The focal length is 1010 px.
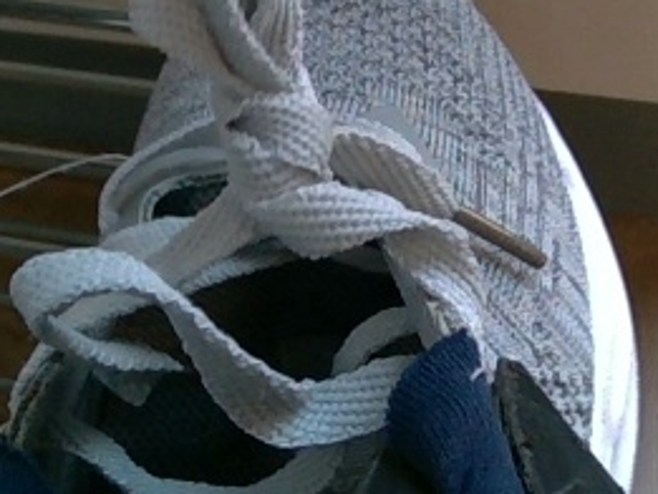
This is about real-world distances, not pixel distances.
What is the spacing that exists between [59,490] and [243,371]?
1.14 inches

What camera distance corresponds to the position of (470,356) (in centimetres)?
9.1

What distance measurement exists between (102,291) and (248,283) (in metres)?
0.019

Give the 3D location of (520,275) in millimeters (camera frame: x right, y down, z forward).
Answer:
(27, 4, 141)

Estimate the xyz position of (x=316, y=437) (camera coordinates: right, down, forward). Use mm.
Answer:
(-1, 20, 108)

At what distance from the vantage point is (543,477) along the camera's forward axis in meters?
0.079

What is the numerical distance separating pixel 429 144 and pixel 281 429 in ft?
0.206

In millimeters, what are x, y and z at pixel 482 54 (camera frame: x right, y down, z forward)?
(28, -35, 179)

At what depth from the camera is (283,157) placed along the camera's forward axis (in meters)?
0.103

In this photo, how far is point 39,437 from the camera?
0.118 metres

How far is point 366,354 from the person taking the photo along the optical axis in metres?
0.114

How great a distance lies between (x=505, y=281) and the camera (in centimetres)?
13.8

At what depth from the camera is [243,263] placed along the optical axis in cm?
11.3

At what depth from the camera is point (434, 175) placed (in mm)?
111

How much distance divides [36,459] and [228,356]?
2.8 cm

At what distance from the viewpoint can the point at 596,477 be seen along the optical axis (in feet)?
0.259
